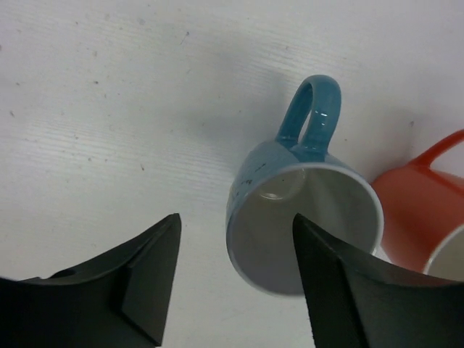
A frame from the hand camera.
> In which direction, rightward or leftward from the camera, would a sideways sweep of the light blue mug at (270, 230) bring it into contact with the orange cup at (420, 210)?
Rightward.
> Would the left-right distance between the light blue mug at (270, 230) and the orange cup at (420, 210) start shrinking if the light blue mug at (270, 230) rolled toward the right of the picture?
Yes.
